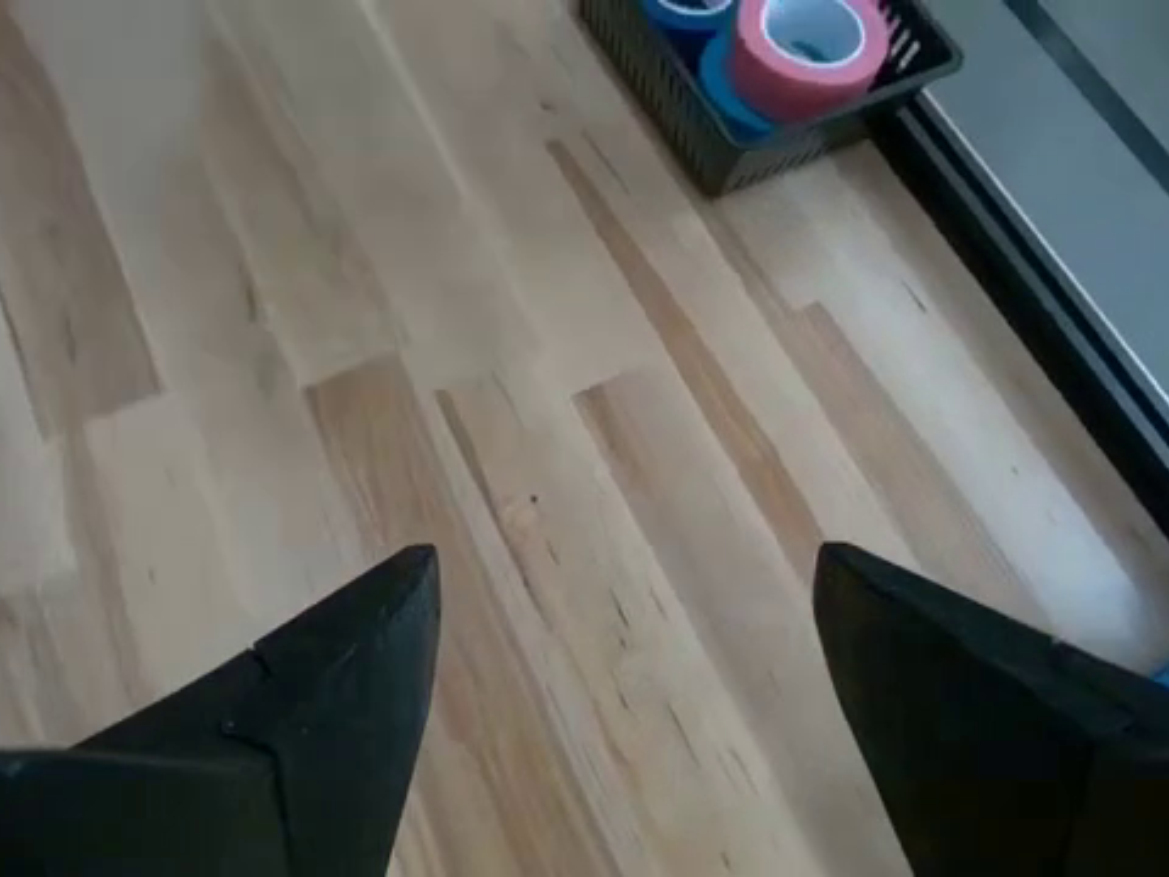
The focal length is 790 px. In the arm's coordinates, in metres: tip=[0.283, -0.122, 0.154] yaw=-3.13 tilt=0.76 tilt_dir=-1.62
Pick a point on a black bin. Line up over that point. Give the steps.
Black bin: pixel (726, 162)
Going straight down, the gripper lands at: (565, 689)
Gap right in the image ≈ 0.061 m
Gap up in the image ≈ 0.196 m
Image right, in the arm's axes = (cos(yaw), sin(yaw)) = (cos(-3.13), sin(-3.13)) = (-1.000, -0.012)
Image up, in the arm's axes = (-sin(yaw), cos(yaw)) = (0.012, -1.000)
Move = gap right · image right + gap up · image up = 0.061 · (-1.000, -0.012) + 0.196 · (0.012, -1.000) = (-0.059, -0.197) m
New position = tip + move = (0.283, -0.122) + (-0.059, -0.197) = (0.224, -0.319) m
Length of the move = √((-0.059)² + (-0.197)²) = 0.206 m
Lined up already (within 0.02 m)? 0.206 ≥ 0.02, so no
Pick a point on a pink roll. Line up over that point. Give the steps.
Pink roll: pixel (812, 45)
Going straight down, the gripper lands at: (565, 689)
Gap right in the image ≈ 0.097 m
Gap up in the image ≈ 0.246 m
Image right, in the arm's axes = (cos(yaw), sin(yaw)) = (cos(-3.13), sin(-3.13)) = (-1.000, -0.012)
Image up, in the arm's axes = (-sin(yaw), cos(yaw)) = (0.012, -1.000)
Move = gap right · image right + gap up · image up = 0.097 · (-1.000, -0.012) + 0.246 · (0.012, -1.000) = (-0.094, -0.247) m
New position = tip + move = (0.283, -0.122) + (-0.094, -0.247) = (0.189, -0.369) m
Length of the move = √((-0.094)² + (-0.247)²) = 0.264 m
Lined up already (within 0.02 m)? 0.264 ≥ 0.02, so no
